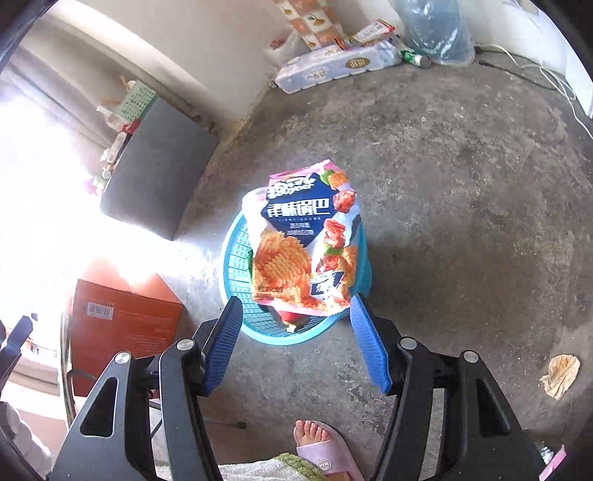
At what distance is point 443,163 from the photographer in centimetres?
43.9

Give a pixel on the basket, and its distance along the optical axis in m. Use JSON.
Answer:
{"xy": [235, 270], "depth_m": 0.402}

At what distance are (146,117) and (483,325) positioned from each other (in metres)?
1.29

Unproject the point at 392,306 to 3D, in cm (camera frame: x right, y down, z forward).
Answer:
(19.7, 12.5, 42.3)

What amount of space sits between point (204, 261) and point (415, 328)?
712mm

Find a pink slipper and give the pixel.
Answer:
(322, 448)

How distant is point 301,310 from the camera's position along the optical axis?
0.846ft

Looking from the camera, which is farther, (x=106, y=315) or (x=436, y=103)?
(x=106, y=315)

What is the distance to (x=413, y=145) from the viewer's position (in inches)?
19.46

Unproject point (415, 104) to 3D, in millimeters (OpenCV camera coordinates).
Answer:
(359, -423, 519)

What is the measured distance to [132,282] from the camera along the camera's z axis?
2.348ft

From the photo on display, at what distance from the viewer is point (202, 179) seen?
1012 millimetres

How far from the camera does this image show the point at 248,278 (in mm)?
406

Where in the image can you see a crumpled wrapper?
(560, 374)

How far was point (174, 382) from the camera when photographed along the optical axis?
5.8 centimetres

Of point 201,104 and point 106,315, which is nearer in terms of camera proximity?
point 106,315

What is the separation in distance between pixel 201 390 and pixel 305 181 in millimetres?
249

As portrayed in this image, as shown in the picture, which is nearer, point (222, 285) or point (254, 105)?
point (222, 285)

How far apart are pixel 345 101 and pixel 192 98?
2.446ft

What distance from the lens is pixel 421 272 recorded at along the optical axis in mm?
411
